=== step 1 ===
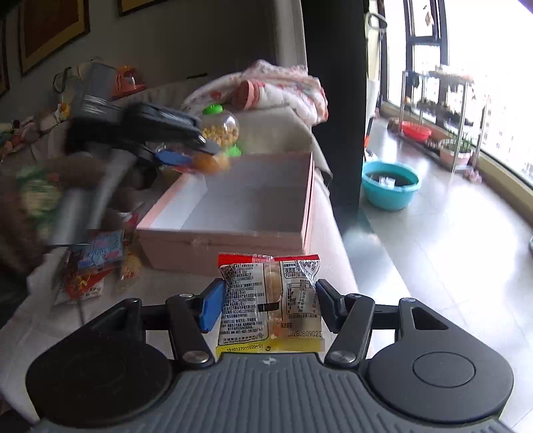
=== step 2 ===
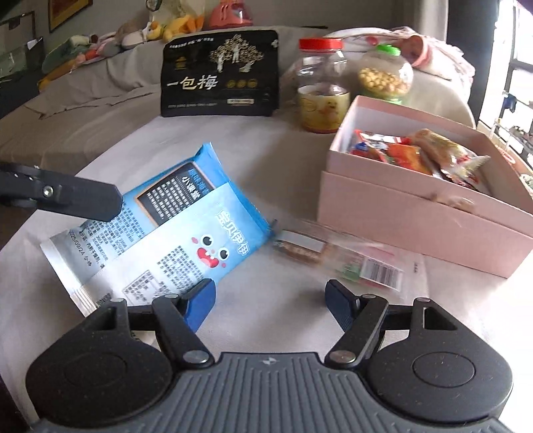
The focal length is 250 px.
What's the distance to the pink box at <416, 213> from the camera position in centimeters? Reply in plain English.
The distance from the camera to the pink box at <416, 213> is 15.2 cm.
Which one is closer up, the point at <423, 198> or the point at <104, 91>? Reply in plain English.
From the camera's viewpoint, the closer of the point at <423, 198> and the point at <104, 91> is the point at <423, 198>.
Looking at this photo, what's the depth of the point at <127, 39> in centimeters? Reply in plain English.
The point at <127, 39> sits 87.7 cm from the camera.
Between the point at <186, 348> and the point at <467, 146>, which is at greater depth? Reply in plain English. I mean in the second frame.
Of the point at <186, 348> and the point at <467, 146>, the one sitting further away is the point at <467, 146>.
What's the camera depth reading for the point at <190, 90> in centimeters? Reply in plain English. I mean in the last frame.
Measured from the camera, the point at <190, 90> is 41.0 cm away.
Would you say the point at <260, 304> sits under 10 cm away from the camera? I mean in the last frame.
no
